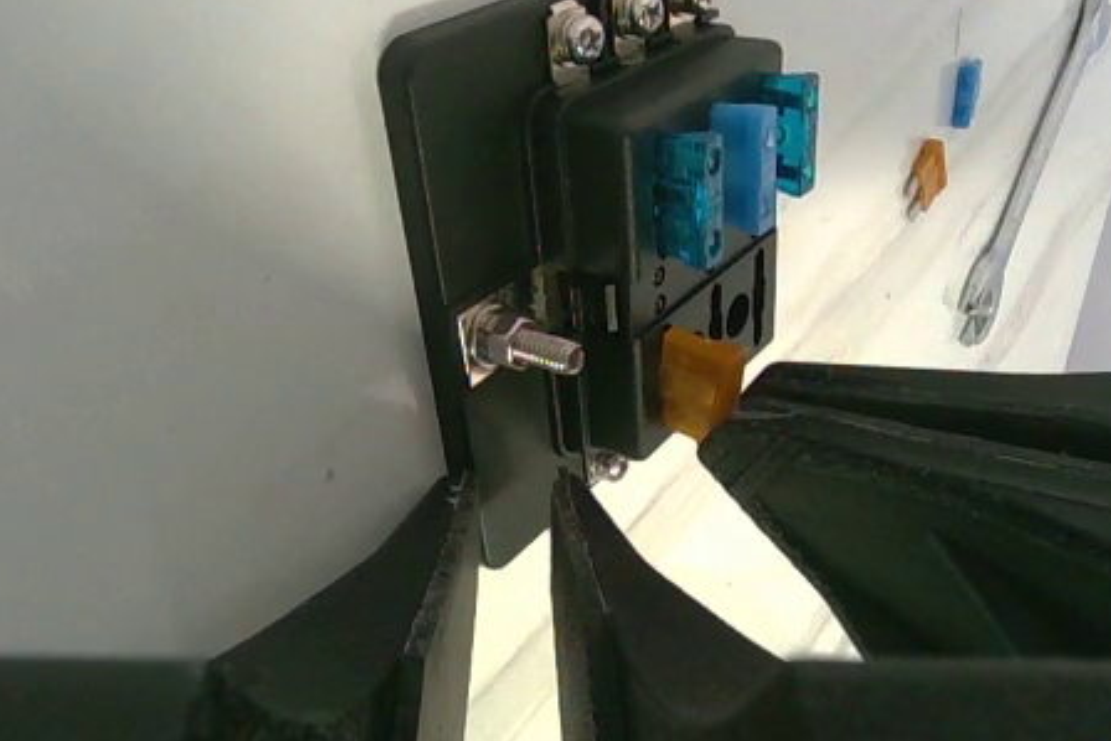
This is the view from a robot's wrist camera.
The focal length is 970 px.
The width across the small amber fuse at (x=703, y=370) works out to 0.4 inches.
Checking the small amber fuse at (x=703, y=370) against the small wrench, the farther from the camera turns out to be the small wrench.
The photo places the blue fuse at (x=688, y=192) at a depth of 4.9 inches.
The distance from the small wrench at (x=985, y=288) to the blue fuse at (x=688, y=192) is 11.7 inches.
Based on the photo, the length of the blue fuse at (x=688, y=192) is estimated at 0.7 inches.
